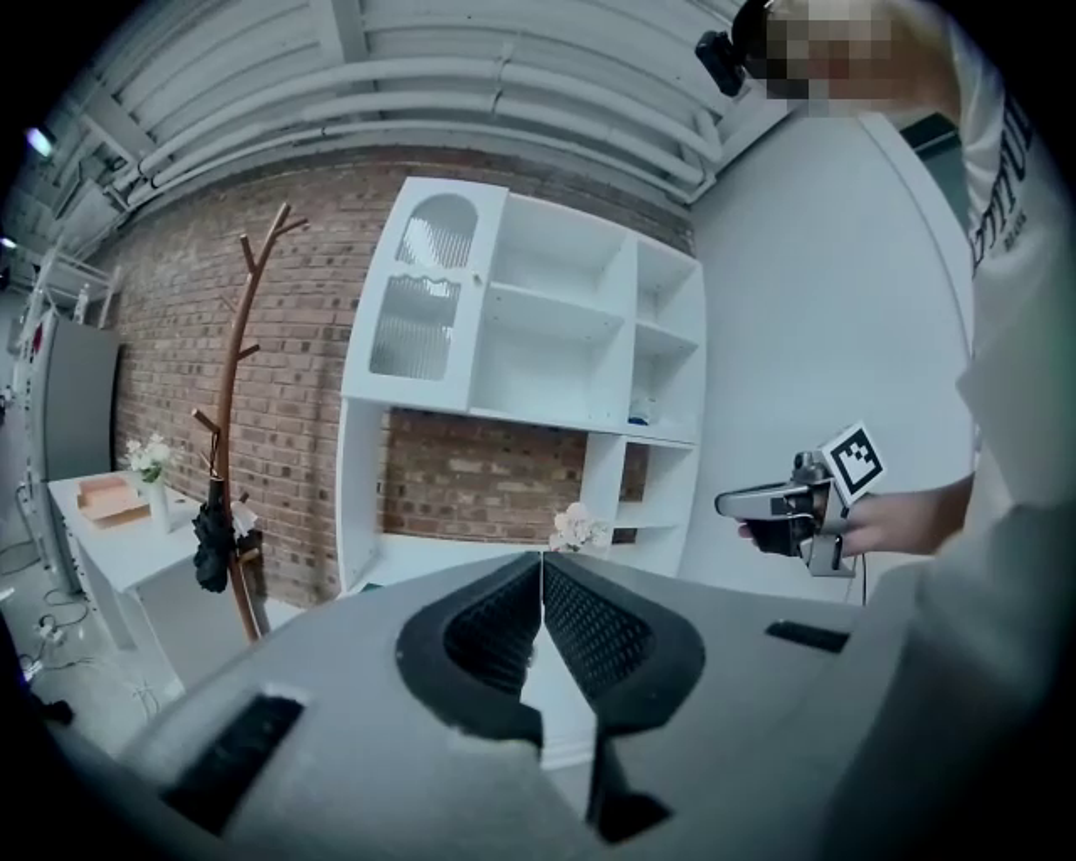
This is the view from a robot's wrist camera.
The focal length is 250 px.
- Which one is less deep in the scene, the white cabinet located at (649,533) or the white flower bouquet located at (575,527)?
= white flower bouquet
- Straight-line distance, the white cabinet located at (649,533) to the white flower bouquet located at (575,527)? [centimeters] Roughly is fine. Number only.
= 43
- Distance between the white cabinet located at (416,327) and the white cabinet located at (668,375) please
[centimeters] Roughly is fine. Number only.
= 83
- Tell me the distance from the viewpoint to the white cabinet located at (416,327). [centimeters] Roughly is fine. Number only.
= 53
